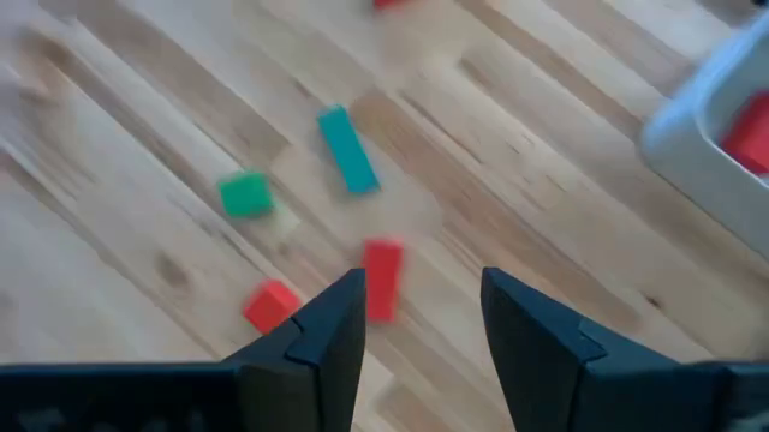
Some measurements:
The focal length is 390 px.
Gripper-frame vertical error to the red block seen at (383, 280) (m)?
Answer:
down: 0.101 metres
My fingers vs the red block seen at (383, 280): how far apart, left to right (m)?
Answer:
left: 0.017 metres
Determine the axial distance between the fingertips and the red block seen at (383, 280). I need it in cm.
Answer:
17.7 centimetres
